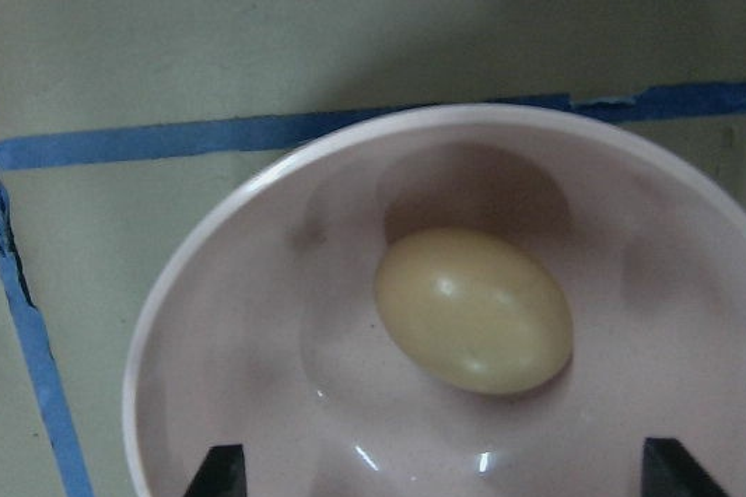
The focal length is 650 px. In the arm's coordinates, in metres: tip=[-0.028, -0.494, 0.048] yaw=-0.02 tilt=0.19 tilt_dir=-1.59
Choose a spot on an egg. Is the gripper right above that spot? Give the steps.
Egg: at (473, 308)
Spot straight below the gripper: (428, 361)
Gap right in the picture ≈ 0.009 m
Gap up in the picture ≈ 0.032 m
Picture right, in the arm's axes = (cos(yaw), sin(yaw)) = (cos(-0.02), sin(-0.02)) = (1.000, -0.020)
Picture up, in the arm's axes = (-sin(yaw), cos(yaw)) = (0.020, 1.000)
Move = gap right × picture right + gap up × picture up = 0.009 × (1.000, -0.020) + 0.032 × (0.020, 1.000) = (0.010, 0.032) m
New position = tip + move = (-0.028, -0.494) + (0.010, 0.032) = (-0.018, -0.462) m
Distance to move = √(0.010² + 0.032²) = 0.034 m
Lined up (within 0.02 m)? 0.034 ≥ 0.02, so no
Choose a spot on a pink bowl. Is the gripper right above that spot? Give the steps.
Pink bowl: at (262, 349)
Spot straight below the gripper: (428, 361)
Gap right in the picture ≈ -0.049 m
Gap up in the picture ≈ 0.013 m
Picture right, in the arm's axes = (cos(yaw), sin(yaw)) = (cos(-0.02), sin(-0.02)) = (1.000, -0.020)
Picture up, in the arm's axes = (-sin(yaw), cos(yaw)) = (0.020, 1.000)
Move = gap right × picture right + gap up × picture up = -0.049 × (1.000, -0.020) + 0.013 × (0.020, 1.000) = (-0.049, 0.014) m
New position = tip + move = (-0.028, -0.494) + (-0.049, 0.014) = (-0.077, -0.480) m
Distance to move = √((-0.049)² + 0.014²) = 0.051 m
Lined up (within 0.02 m)? 0.051 ≥ 0.02, so no
